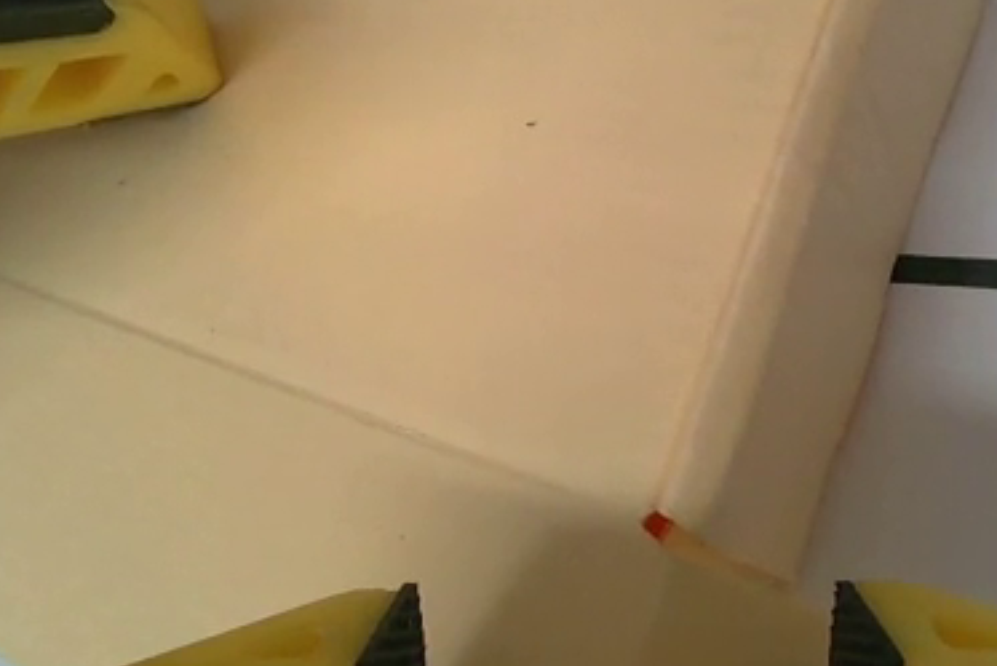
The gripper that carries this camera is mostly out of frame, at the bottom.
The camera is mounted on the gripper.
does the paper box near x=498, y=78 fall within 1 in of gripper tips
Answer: No
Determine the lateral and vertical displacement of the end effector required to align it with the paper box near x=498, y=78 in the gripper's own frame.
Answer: Left by 0.6 in, up by 1.4 in
